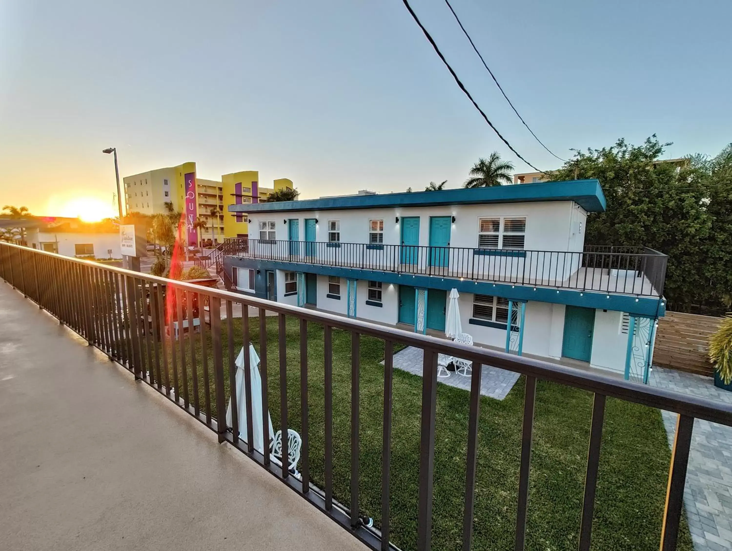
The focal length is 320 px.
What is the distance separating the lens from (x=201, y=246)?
116 feet

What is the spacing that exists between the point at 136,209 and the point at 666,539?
234 ft

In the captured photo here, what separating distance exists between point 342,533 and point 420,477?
552 mm

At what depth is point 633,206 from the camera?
1321 centimetres

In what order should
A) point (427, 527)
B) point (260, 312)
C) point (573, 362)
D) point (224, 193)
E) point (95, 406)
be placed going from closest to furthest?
point (427, 527) < point (260, 312) < point (95, 406) < point (573, 362) < point (224, 193)

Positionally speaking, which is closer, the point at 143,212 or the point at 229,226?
the point at 229,226

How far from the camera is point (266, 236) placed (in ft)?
52.4

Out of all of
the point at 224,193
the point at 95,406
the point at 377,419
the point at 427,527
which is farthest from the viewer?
the point at 224,193

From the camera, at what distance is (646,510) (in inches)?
141

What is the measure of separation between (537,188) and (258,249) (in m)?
12.2

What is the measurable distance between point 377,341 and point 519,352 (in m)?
4.01

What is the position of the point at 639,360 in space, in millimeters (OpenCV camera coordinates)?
(6752, 2106, 7977)

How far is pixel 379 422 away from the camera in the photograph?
5059mm

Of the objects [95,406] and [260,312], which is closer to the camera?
[260,312]

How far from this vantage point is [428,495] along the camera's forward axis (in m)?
1.06

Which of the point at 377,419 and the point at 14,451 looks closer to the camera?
the point at 14,451

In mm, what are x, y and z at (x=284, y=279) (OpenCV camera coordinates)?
(-3675, 170, 14500)

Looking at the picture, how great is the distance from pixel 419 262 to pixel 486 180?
11.9 metres

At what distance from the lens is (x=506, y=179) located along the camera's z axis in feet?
65.5

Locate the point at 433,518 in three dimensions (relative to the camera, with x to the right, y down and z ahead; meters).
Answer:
(0.70, 2.50, 3.32)

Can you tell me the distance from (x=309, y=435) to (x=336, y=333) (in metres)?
6.08

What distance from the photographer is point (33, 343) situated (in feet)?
10.9

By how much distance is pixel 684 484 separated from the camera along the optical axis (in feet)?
2.17
